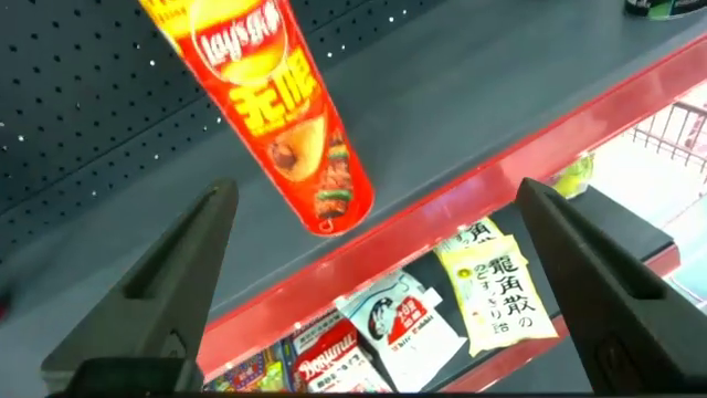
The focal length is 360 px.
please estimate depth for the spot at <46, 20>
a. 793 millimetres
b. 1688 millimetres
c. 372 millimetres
c
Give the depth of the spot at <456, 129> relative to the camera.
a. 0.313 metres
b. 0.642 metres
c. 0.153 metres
a
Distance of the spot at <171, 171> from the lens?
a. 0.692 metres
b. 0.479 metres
b
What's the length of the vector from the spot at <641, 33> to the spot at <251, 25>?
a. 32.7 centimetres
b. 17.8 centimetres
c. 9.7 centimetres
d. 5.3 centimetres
a
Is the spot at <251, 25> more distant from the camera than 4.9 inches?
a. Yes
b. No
a
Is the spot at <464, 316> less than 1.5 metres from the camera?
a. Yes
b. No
a
